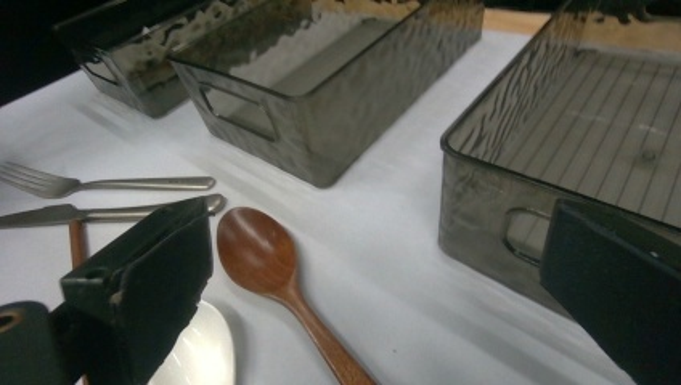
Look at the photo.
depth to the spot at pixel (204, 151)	304 mm
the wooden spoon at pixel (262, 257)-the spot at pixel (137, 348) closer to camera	The spot at pixel (137, 348)
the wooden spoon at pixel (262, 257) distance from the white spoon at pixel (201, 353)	56 mm
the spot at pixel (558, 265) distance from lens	80 mm
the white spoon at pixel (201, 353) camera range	175 mm
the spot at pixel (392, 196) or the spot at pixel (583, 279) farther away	The spot at pixel (392, 196)
